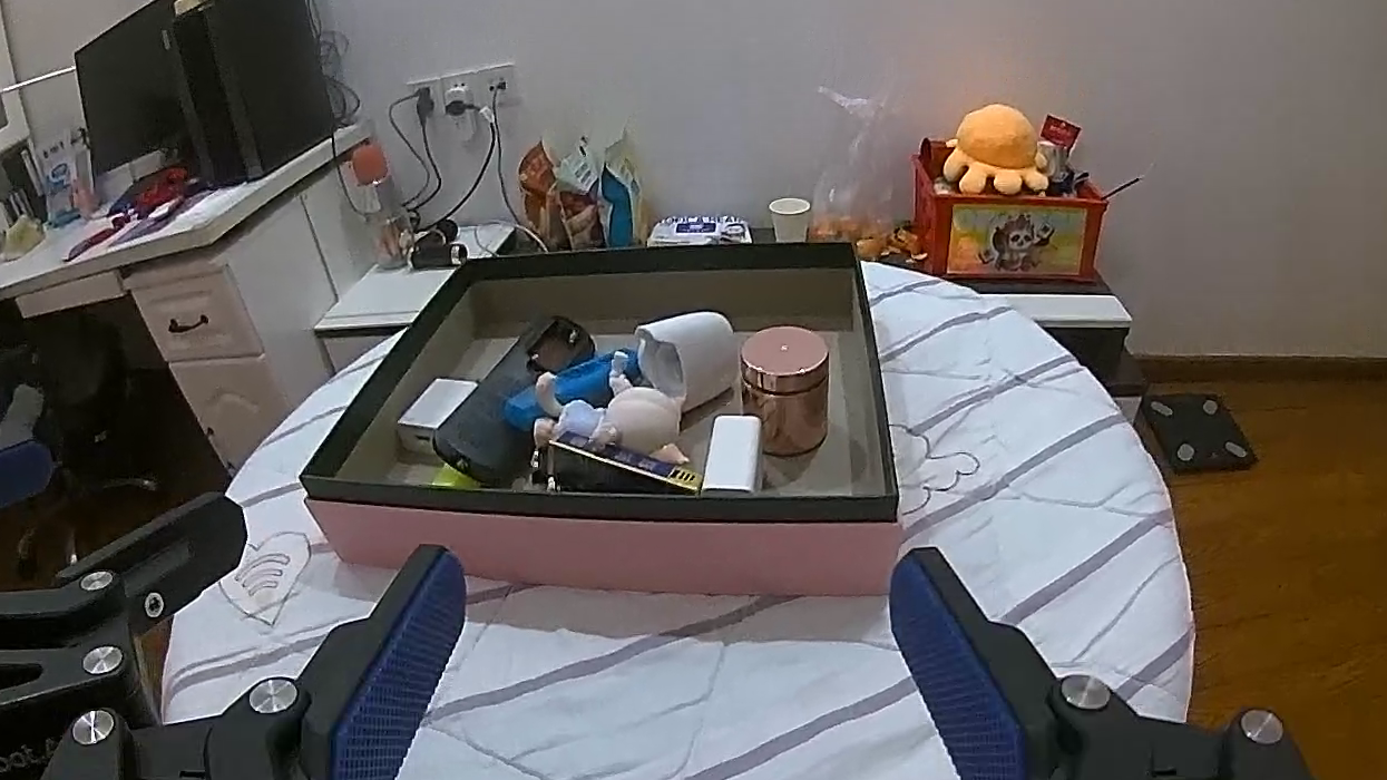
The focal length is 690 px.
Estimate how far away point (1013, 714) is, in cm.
7.0
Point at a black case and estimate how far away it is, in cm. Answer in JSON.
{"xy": [485, 423], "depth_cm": 36.7}
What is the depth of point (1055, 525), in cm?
29.4
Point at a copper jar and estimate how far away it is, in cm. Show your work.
Location: (784, 388)
Endpoints: (785, 327), (785, 457)
Span in the image = 457 - 327 = 130 px
Actual span ~ 6.8 cm
Distance = focal length * actual span / span in the image = 690 * 6.8 / 130 = 36.1 cm
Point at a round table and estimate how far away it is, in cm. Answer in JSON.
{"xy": [686, 774], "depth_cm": 22.6}
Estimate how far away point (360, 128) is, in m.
1.318
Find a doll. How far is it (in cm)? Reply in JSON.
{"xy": [629, 418], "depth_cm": 34.5}
